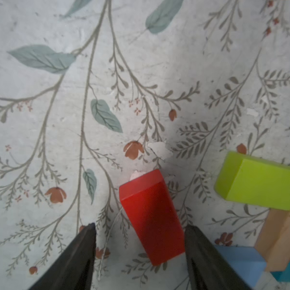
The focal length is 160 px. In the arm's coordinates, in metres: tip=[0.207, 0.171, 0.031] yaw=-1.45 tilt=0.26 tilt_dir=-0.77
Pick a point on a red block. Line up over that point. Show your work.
Red block: pixel (151, 216)
Going straight down, the gripper lands at: (140, 222)
Offset right in the image ≈ 0.008 m
Offset up in the image ≈ 0.004 m
Image right, in the arm's axes = (cos(yaw), sin(yaw)) = (cos(-1.45), sin(-1.45)) = (0.121, -0.993)
Image up, in the arm's axes = (-sin(yaw), cos(yaw)) = (0.993, 0.121)
Move = offset right × image right + offset up × image up = 0.008 × (0.121, -0.993) + 0.004 × (0.993, 0.121) = (0.005, -0.007) m
Goal = tip + move = (0.207, 0.171) + (0.005, -0.007) = (0.212, 0.164) m
Length of the move = √(0.005² + (-0.007)²) = 0.009 m
Lined up already (within 0.02 m)? 0.009 < 0.02, so yes
